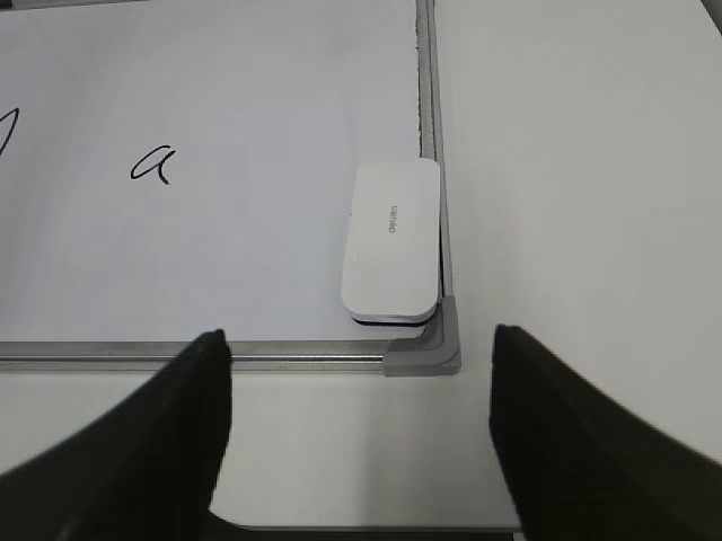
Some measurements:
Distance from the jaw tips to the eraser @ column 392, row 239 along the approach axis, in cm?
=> About 25 cm
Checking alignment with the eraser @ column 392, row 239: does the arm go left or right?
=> Right
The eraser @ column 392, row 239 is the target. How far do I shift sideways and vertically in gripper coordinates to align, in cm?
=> Right by 3 cm, then down by 8 cm
